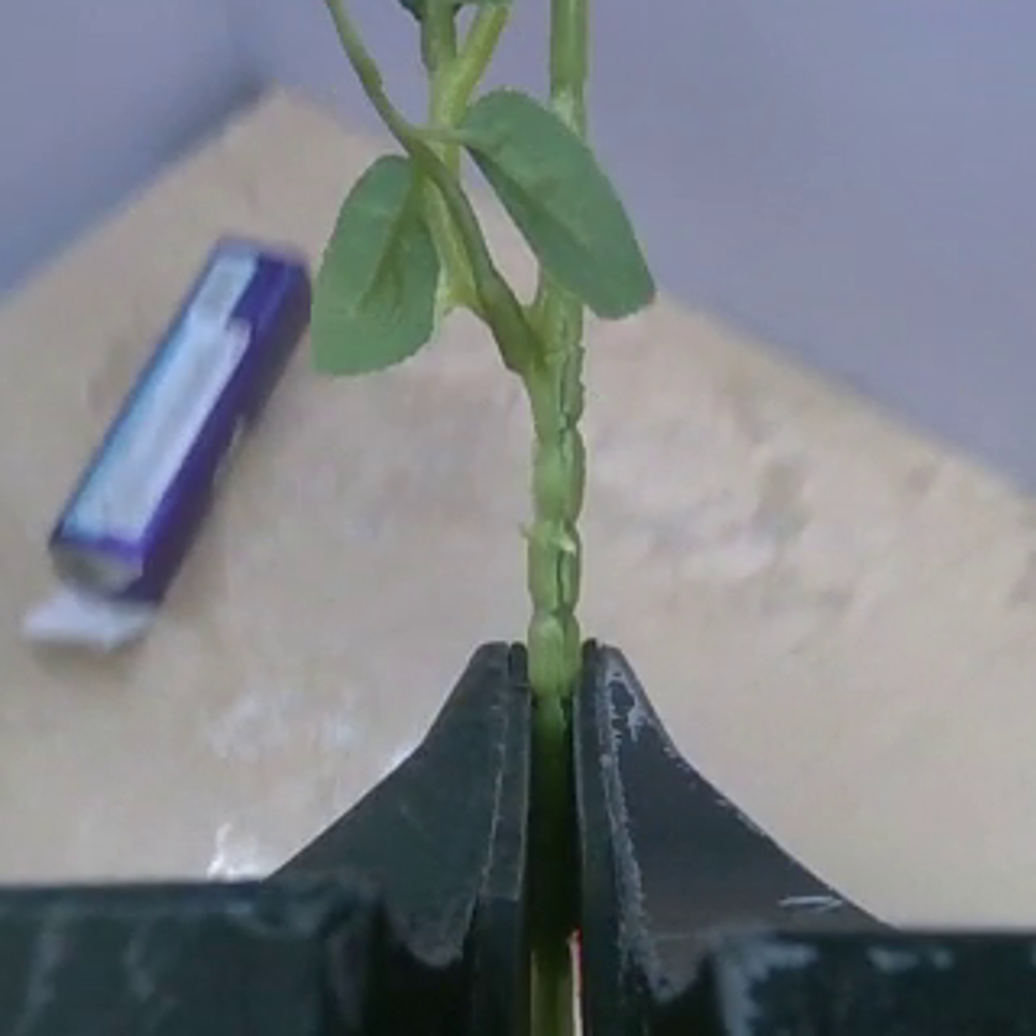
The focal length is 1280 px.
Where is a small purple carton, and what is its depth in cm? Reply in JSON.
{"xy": [131, 522], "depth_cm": 54.4}
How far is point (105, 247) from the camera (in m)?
0.687
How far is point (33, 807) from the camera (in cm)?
52.2
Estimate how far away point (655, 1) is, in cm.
53.8
